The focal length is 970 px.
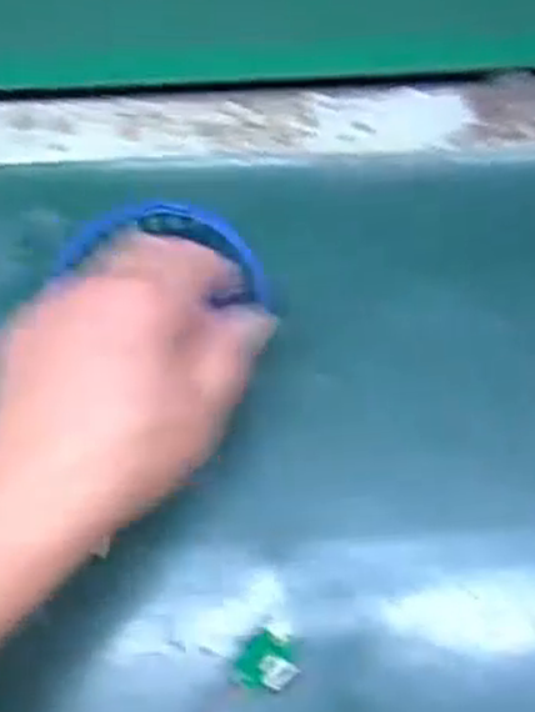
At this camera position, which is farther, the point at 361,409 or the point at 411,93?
the point at 411,93

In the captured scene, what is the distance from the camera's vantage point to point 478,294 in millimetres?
430

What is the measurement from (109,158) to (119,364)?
17.6cm

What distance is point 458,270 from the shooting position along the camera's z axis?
43.3 cm

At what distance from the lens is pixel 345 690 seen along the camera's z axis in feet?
1.292

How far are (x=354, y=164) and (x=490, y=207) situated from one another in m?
0.066

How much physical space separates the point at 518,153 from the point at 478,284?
0.223ft

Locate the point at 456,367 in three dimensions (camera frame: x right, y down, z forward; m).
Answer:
(0.083, 0.005, 0.423)

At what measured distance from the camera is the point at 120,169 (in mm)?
463

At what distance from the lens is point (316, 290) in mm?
438

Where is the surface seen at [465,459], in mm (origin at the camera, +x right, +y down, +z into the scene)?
(85, 44, 413)

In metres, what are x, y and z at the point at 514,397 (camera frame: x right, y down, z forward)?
(0.107, 0.018, 0.416)

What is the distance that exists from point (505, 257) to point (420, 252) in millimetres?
38

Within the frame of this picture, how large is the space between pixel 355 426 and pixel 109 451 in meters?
0.141

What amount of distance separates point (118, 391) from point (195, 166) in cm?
17.5

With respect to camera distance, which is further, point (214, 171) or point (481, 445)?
point (214, 171)

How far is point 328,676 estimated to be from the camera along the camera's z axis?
395 mm

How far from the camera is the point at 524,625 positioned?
0.397 metres

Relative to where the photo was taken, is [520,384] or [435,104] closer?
[520,384]

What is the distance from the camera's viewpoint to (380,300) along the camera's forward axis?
43.4 centimetres

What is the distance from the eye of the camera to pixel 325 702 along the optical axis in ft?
1.287
